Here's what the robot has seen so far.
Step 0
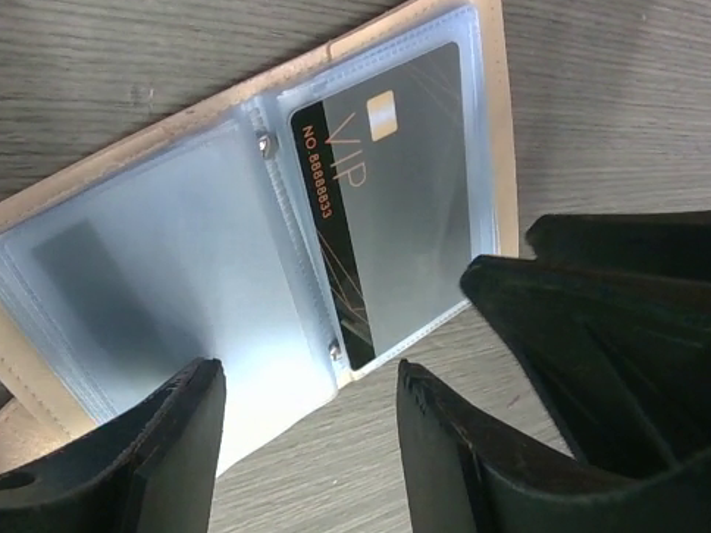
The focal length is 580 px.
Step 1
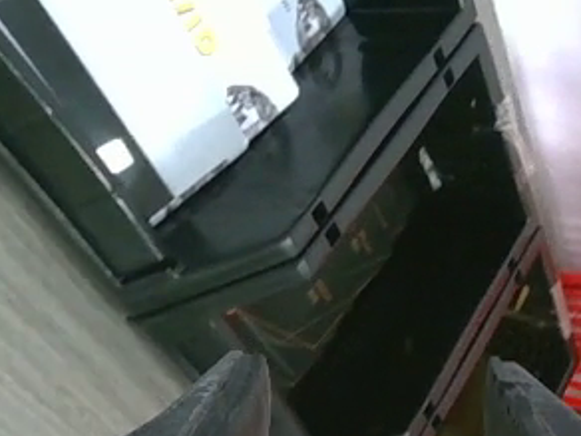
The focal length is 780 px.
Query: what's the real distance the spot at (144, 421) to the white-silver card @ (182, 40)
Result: 151 mm
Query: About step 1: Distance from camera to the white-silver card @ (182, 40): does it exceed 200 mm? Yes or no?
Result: yes
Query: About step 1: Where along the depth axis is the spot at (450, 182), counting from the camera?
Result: 396 mm
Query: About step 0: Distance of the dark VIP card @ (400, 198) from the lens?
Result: 165 mm
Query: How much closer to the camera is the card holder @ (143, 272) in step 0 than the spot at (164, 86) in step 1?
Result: 143 mm
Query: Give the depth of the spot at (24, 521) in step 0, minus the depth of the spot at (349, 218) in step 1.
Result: -230 mm
